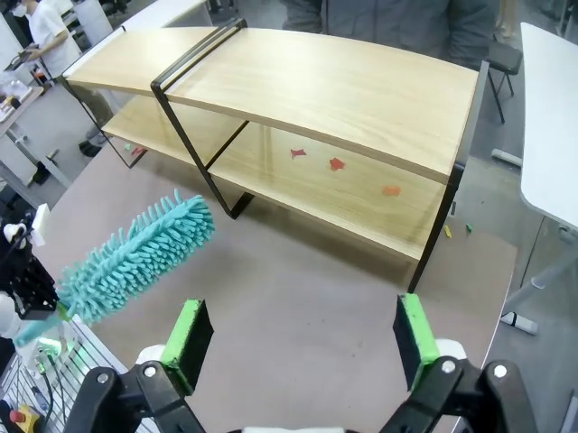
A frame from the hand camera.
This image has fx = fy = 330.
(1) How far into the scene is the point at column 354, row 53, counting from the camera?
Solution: The depth is 39.8 centimeters.
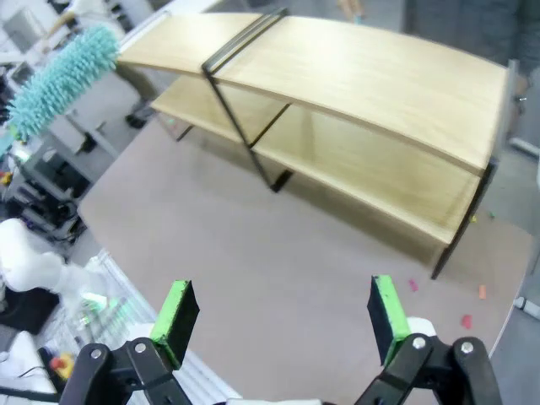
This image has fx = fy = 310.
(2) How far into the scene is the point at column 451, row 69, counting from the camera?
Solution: The depth is 31.9 centimeters.
